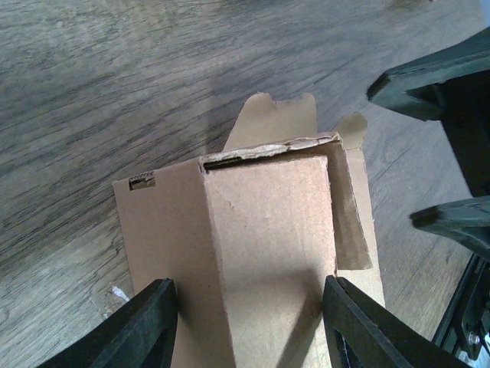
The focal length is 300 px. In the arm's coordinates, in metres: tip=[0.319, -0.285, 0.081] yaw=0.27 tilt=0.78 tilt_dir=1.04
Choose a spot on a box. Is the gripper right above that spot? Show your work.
Box: pixel (249, 222)
Where the gripper would land: (250, 296)
Error right in the image ≈ -0.012 m
Error up in the image ≈ 0.024 m
Image right, in the arm's axes = (cos(yaw), sin(yaw)) = (cos(0.27), sin(0.27)) = (0.964, 0.267)
Image up, in the arm's axes = (-sin(yaw), cos(yaw)) = (-0.267, 0.964)
Move = error right × image right + error up × image up = -0.012 × (0.964, 0.267) + 0.024 × (-0.267, 0.964) = (-0.018, 0.020) m
Target = tip + move = (0.319, -0.285) + (-0.018, 0.020) = (0.301, -0.265) m
Length of the move = √((-0.018)² + 0.020²) = 0.027 m
Lined up (within 0.02 m)? 0.027 ≥ 0.02, so no
